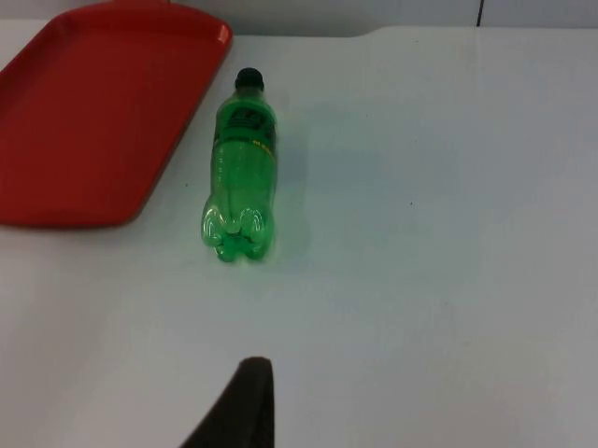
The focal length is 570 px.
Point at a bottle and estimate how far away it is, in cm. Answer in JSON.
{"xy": [237, 221], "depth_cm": 46.0}
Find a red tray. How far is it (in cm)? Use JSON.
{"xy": [100, 95], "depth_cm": 66.8}
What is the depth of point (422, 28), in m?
0.721
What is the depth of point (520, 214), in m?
0.511
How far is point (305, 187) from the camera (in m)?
0.552
